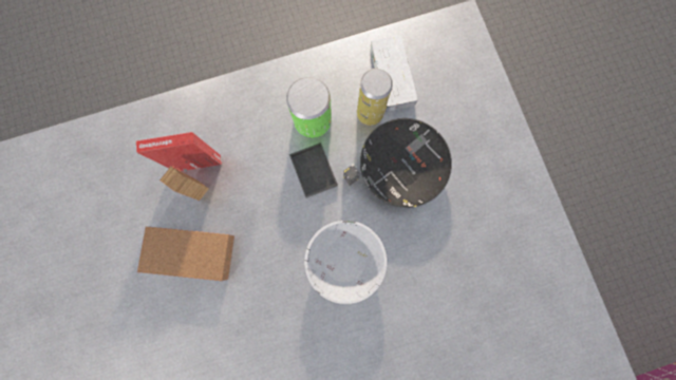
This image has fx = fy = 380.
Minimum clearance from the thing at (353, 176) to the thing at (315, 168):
1.5 cm
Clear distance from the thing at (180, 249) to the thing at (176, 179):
5.7 cm
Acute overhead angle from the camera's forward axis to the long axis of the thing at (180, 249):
83 degrees
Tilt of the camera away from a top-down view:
9 degrees
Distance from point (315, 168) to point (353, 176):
9.4 cm
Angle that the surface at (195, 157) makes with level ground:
90 degrees
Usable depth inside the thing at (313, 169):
1.3 cm
